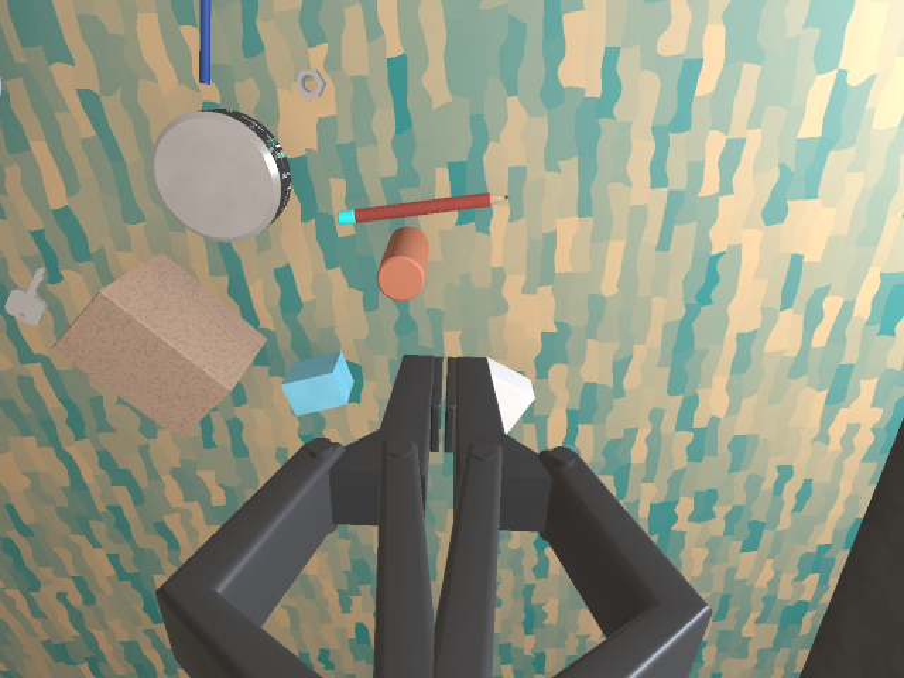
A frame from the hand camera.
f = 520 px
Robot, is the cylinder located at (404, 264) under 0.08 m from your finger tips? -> No.
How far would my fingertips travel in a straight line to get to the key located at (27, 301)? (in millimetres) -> 438
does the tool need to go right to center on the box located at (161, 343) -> No.
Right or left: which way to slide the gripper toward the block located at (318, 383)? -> left
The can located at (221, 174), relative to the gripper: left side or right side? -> left
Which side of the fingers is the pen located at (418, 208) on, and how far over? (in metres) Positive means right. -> -0.024
